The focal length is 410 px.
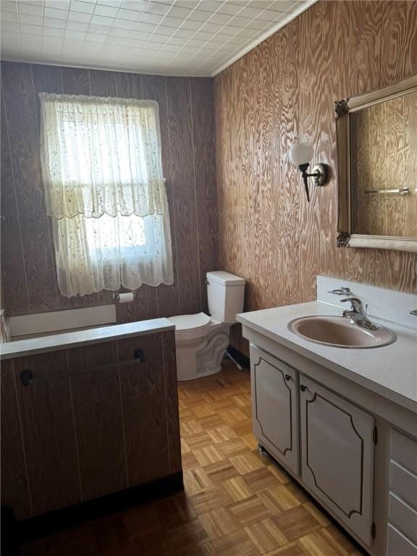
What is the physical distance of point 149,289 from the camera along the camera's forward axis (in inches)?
139

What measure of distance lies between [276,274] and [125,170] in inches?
58.5

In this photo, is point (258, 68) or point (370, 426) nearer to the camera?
point (370, 426)

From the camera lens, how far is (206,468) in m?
2.16

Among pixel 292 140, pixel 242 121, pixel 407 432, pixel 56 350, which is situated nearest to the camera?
pixel 407 432

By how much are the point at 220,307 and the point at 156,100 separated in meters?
1.79

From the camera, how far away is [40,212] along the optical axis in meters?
3.10

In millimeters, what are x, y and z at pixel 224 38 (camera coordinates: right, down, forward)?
(103, -1576, 2670)

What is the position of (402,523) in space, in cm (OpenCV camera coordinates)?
(63, 80, 131)

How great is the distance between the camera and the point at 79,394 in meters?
1.75

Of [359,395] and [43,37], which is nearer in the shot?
[359,395]

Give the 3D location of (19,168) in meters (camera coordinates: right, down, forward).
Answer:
(-1.40, -0.81, 3.01)

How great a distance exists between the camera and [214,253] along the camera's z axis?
373cm

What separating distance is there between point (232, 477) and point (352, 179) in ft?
5.39

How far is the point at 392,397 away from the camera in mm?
1258

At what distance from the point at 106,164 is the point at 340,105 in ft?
6.15

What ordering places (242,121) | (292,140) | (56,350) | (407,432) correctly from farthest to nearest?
1. (242,121)
2. (292,140)
3. (56,350)
4. (407,432)

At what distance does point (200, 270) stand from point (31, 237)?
1.44 m

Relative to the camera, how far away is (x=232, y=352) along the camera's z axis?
142 inches

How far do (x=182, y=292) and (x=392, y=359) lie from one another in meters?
2.38

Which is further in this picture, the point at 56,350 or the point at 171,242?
the point at 171,242

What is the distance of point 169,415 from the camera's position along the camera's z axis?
1921mm

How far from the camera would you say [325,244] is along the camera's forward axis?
7.59ft
